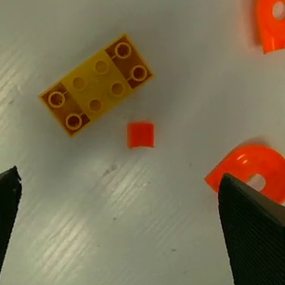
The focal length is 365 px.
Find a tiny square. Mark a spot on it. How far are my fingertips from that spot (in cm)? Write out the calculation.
Where the fingertips would meet: at (117, 179), depth ≈ 14.9 cm
Tiny square: at (139, 136), depth ≈ 23.9 cm
Ahead = object depth − fingertip depth = 23.9 − 14.9 = 9.0 cm
Right of the fingertips ≈ 1.1 cm
Down from the fingertips ≈ -1.8 cm
Distance = √(ahead² + right² + down²) = √(9.0² + 1.1² + (-1.8)²) = 9.2 cm
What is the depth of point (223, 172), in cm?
25.6
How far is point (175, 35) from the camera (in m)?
0.237
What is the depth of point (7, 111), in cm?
22.6
